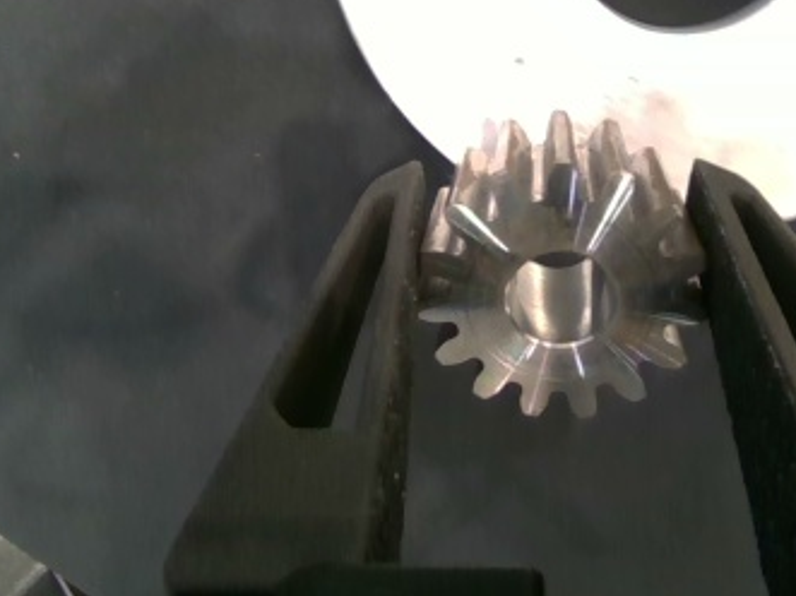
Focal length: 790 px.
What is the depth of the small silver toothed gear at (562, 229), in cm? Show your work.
Physical span ≈ 4.2 cm
Edges: (562, 114), (562, 392)
Span in pixels = 392 − 114 = 278 px
Distance from the camera = focal length × physical span / span in pixels = 790 × 4.2 / 278 = 11.9 cm
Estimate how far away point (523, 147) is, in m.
0.115
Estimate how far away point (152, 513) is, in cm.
22.3
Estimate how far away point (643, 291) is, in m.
0.108
